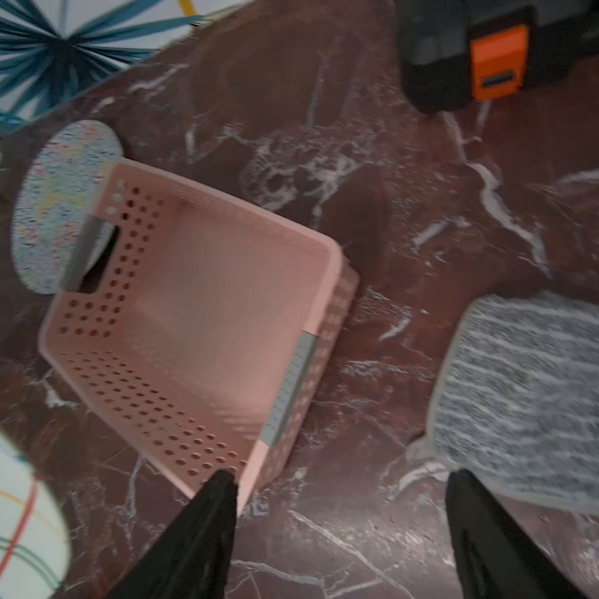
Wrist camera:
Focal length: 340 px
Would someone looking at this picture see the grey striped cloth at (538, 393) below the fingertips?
No.
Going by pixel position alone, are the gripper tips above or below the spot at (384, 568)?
In the 2D image, the gripper tips are above the spot at (384, 568).
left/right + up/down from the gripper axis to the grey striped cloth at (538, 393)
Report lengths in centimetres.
It's 12.4 cm right and 6.0 cm down in the gripper's frame.
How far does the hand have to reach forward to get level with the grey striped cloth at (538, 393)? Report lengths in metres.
0.103 m along the approach axis.
